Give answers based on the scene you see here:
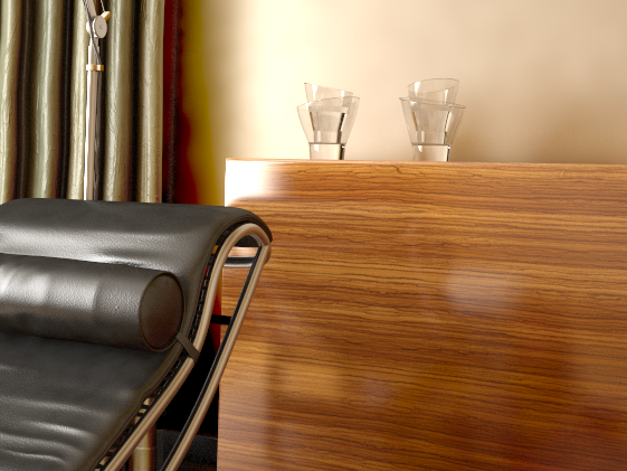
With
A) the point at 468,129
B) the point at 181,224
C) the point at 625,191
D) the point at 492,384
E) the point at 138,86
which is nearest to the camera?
the point at 181,224

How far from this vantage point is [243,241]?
1922mm

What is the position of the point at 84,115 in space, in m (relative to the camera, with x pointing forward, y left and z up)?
(2.63, 0.62, 0.32)

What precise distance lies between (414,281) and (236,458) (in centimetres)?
62

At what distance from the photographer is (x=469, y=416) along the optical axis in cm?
211

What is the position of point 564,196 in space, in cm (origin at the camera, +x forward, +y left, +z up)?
(200, -50, 8)

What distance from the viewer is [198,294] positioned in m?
1.68

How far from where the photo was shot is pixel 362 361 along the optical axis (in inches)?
87.1

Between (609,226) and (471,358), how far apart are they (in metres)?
0.40

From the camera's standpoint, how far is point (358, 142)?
267 cm

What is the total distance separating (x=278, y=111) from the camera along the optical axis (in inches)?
109

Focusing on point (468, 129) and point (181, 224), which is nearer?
point (181, 224)

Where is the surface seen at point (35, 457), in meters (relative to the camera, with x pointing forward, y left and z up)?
(1.47, 0.41, -0.32)

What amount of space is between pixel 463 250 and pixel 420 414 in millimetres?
365

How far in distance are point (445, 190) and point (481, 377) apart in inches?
15.5

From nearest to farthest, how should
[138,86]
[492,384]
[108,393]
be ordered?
[108,393] → [492,384] → [138,86]

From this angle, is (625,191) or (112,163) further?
(112,163)

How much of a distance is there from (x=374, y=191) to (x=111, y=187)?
838 millimetres

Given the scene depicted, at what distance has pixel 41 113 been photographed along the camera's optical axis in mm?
2618

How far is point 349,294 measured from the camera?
7.29 ft

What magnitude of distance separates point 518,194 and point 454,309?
0.28m

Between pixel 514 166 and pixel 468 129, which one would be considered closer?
pixel 514 166

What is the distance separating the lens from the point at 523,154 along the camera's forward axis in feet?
8.12
